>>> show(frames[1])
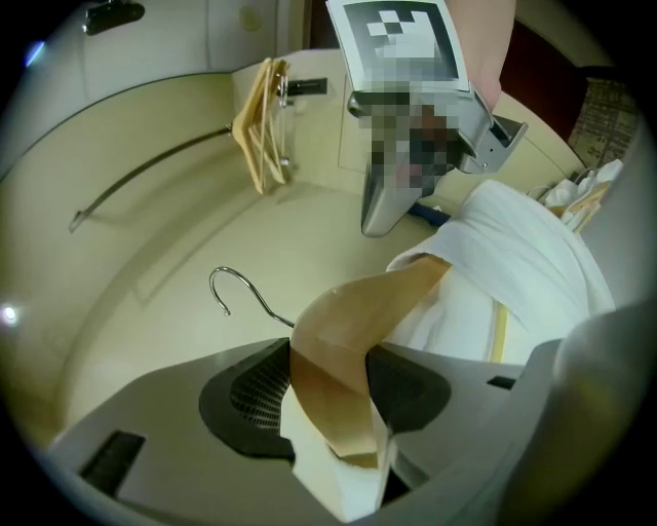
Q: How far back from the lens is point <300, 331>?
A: About 9.1 centimetres.
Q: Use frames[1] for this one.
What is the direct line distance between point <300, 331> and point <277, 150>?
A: About 61.7 centimetres.
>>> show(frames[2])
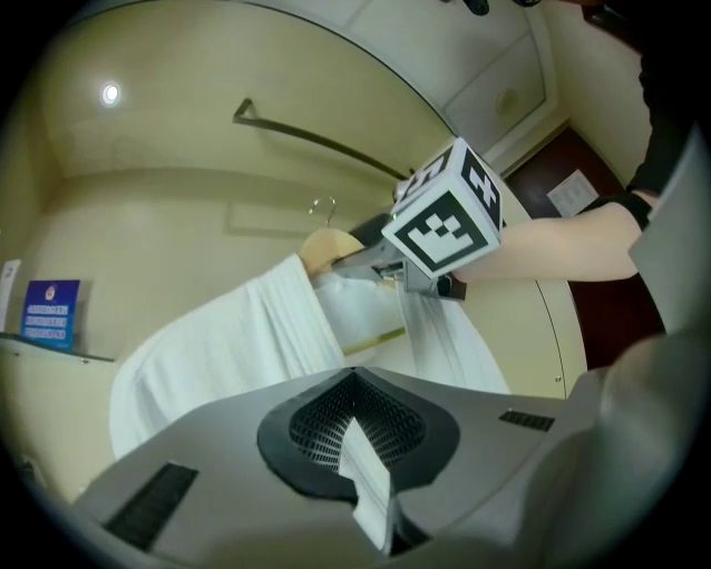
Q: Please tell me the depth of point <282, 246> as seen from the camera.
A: About 49.1 centimetres.
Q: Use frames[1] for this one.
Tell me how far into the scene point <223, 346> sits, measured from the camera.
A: About 26.3 centimetres.
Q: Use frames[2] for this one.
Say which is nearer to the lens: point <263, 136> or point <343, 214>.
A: Point <263, 136>.
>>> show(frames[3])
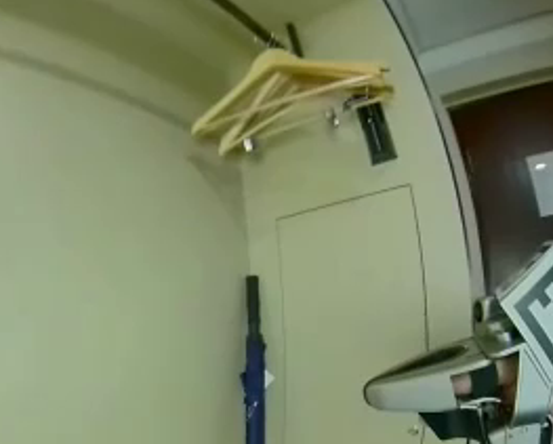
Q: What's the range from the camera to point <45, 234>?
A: About 46.4 centimetres.
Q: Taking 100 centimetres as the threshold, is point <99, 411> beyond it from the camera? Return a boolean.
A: False
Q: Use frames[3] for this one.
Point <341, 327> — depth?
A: About 79.9 centimetres.
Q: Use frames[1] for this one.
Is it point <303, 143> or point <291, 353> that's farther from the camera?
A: Point <303, 143>.
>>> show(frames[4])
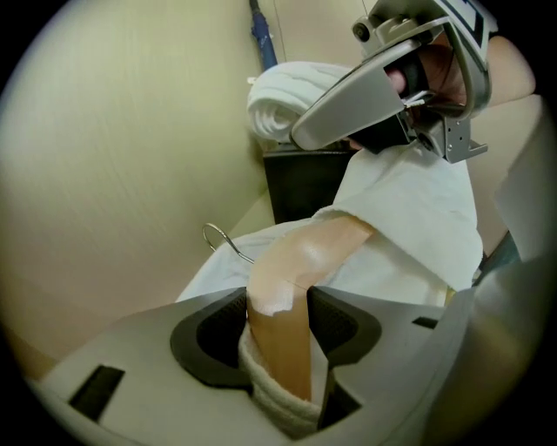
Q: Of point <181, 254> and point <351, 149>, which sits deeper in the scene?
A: Point <181, 254>.
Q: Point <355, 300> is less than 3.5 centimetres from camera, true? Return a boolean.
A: False
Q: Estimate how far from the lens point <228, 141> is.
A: About 31.5 centimetres.
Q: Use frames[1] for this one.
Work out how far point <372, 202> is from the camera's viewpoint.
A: About 10.4 centimetres.
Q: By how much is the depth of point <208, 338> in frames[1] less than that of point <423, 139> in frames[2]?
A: 31.8 centimetres.
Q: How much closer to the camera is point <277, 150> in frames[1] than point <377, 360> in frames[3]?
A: 25.4 centimetres.
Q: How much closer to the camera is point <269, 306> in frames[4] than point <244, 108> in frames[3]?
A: 74.8 centimetres.
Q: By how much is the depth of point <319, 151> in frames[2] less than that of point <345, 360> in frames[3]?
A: 22.0 centimetres.
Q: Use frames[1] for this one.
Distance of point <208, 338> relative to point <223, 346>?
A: About 4.2 centimetres.
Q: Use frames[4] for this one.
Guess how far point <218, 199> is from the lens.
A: About 32.5 centimetres.
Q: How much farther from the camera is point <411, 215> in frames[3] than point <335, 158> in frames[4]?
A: 58.9 centimetres.
